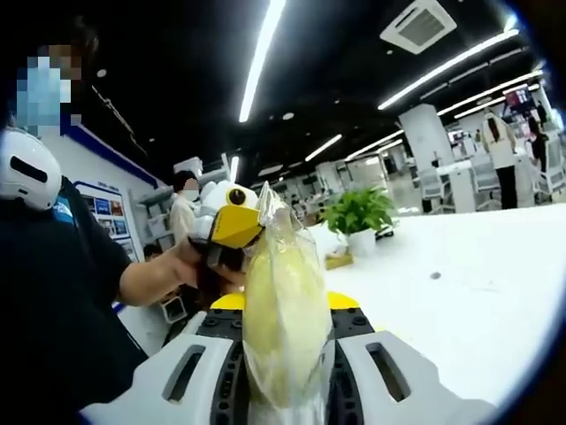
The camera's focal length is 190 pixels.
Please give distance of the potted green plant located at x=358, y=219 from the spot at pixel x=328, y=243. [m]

0.48 m

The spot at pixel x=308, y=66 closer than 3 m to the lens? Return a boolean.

True

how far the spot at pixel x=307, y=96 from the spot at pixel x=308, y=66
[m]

0.78 m

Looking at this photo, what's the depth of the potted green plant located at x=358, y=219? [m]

0.78 m

